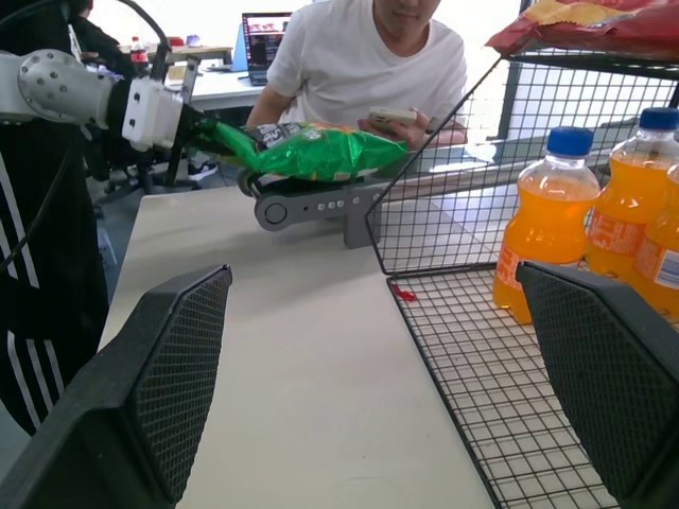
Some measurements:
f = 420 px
3D dist the spot at [329, 87] to the phone at [393, 116] (m) ... 0.19
the spot at [329, 87] z-depth (m) ... 0.88
additional distance the spot at [397, 326] beyond the spot at [661, 321] (m) ... 0.28
the spot at [257, 331] depth from viewpoint (m) ... 0.34
